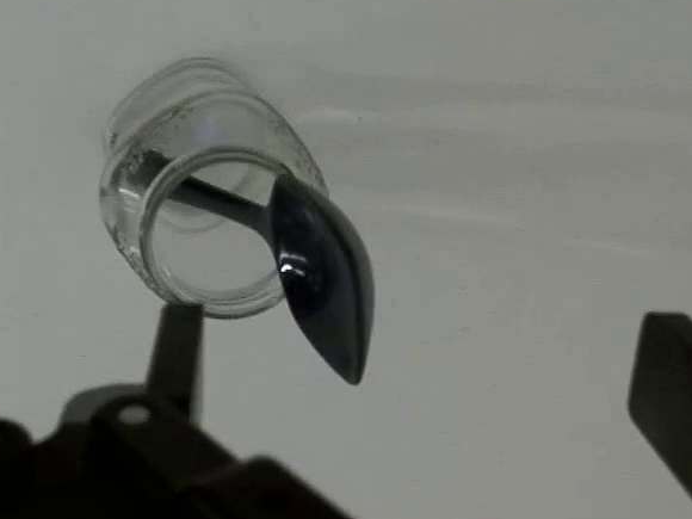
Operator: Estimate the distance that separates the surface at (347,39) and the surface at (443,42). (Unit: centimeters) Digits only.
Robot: 5.2
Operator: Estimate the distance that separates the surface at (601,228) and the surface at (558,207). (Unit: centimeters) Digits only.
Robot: 3.2
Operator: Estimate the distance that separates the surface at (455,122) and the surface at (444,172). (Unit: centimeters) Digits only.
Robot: 2.9
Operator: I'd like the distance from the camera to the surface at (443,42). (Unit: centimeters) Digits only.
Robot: 47.1
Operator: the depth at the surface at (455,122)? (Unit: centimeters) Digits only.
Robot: 48.7
